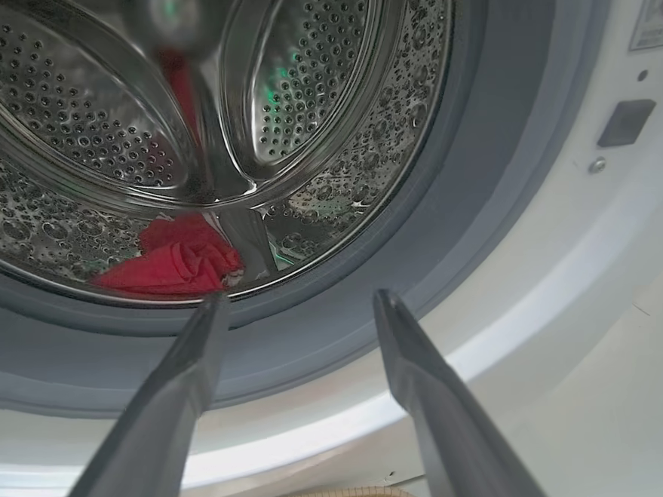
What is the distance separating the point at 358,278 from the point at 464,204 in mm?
71

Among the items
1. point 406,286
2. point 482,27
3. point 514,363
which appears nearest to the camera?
point 482,27

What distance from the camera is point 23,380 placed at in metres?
0.164

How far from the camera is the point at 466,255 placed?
0.632ft

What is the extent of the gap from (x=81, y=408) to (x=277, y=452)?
13.8 centimetres

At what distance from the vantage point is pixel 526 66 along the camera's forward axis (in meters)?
0.136

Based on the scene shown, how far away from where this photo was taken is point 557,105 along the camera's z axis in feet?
0.496

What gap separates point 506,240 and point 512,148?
0.202ft

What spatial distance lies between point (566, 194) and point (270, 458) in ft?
0.818

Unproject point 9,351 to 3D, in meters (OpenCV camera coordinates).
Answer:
(-0.159, 0.052, 0.165)

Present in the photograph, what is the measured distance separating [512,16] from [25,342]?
0.855 ft

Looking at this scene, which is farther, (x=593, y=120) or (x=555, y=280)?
(x=555, y=280)

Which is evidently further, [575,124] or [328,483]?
[328,483]

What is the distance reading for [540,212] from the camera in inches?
7.78

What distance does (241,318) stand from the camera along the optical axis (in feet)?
0.746

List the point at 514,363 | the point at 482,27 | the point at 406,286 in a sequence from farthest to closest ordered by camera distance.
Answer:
the point at 514,363 > the point at 406,286 > the point at 482,27

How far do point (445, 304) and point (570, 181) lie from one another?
90 millimetres

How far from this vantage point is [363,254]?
8.57 inches

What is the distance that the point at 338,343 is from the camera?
20.7 cm

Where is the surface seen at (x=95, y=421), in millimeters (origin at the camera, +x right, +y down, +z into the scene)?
(-138, 103, 203)

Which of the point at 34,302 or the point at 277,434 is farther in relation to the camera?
the point at 277,434

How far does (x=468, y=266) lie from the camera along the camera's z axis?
0.664ft

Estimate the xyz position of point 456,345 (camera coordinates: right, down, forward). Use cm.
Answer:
(8.2, 6.4, 25.1)
